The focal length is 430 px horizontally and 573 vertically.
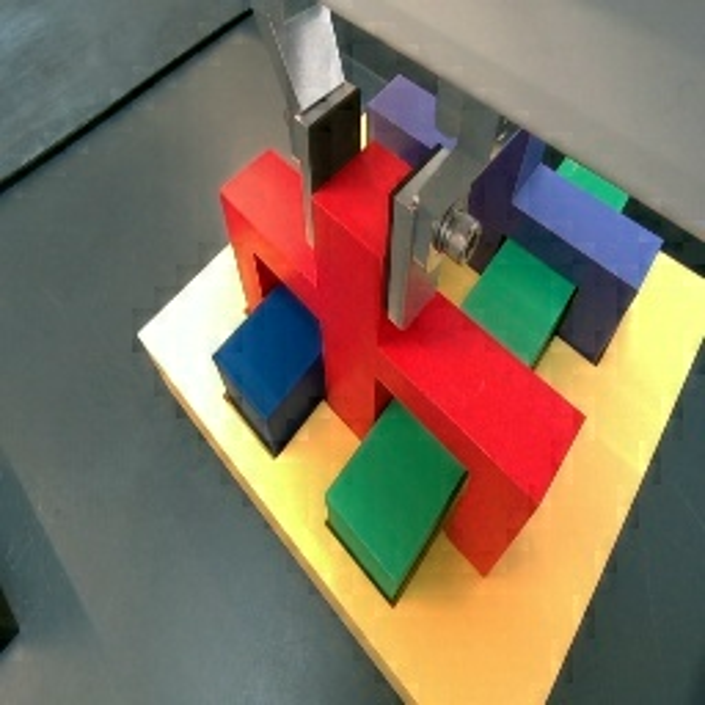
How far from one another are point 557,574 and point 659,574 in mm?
96

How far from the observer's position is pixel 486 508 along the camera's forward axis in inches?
5.91

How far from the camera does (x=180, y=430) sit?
0.272 meters

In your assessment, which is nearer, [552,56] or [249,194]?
[552,56]

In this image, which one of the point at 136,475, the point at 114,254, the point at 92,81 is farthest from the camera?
the point at 92,81

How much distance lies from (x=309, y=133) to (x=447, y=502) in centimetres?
11.0

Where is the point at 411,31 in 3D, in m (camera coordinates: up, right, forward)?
(0.044, 0.012, 0.078)

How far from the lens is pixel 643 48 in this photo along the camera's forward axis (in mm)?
55

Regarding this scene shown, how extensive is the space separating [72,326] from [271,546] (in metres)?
0.194

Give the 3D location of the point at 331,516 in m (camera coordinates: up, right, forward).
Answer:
(-0.049, -0.005, 0.171)

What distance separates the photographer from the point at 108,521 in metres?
0.250

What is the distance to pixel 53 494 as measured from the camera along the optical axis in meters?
0.257

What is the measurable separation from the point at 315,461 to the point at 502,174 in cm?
13.5

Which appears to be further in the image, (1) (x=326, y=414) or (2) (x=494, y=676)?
(1) (x=326, y=414)

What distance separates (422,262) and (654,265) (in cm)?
19.9

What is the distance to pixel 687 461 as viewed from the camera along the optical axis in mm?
253

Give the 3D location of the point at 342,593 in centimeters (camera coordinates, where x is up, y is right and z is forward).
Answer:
(-7.6, -0.1, 17.9)

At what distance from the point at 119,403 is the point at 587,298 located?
0.279 meters

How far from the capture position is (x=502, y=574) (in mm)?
179

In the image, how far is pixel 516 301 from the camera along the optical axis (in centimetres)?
20.2

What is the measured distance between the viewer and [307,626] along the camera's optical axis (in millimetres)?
224

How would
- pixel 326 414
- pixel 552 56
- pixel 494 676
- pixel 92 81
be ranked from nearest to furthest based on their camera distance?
pixel 552 56
pixel 494 676
pixel 326 414
pixel 92 81

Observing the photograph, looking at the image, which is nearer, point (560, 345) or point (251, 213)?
point (251, 213)
